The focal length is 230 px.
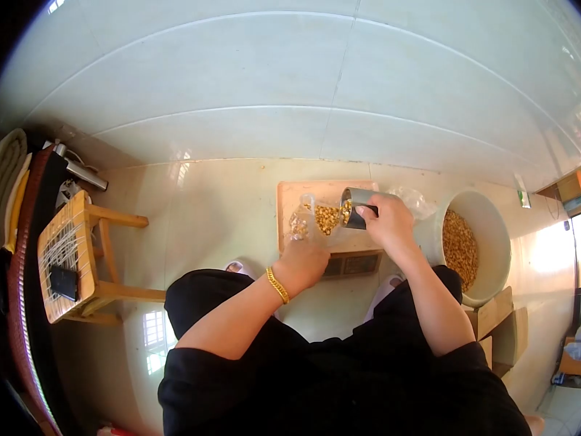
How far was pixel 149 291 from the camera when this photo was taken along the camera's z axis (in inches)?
27.85

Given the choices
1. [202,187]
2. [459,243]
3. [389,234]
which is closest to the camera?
[389,234]

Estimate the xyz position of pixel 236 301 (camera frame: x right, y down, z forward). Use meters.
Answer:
(-0.074, 0.111, 0.281)

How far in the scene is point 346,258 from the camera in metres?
0.677

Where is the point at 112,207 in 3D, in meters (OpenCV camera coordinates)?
(-0.847, -0.054, 0.812)

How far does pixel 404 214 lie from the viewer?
1.098 feet

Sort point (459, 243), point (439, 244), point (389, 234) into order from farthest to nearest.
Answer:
point (459, 243), point (439, 244), point (389, 234)

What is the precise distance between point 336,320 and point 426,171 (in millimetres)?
752

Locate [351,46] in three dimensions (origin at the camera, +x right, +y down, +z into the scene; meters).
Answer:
(0.122, -0.377, 0.372)

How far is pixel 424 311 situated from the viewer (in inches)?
11.26

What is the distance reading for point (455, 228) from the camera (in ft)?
1.962

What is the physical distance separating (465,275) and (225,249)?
82.8 cm

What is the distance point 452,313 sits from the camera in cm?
25.7

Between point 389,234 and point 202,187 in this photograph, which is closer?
point 389,234

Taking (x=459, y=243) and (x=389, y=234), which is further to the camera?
(x=459, y=243)

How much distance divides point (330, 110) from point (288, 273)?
0.489 m

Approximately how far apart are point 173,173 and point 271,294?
75.3 centimetres

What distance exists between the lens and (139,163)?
81.6cm

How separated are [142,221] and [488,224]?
47.94 inches

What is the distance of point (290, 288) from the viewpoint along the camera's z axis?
299 millimetres

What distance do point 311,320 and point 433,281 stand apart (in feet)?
1.589

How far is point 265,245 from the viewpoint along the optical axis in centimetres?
78.0
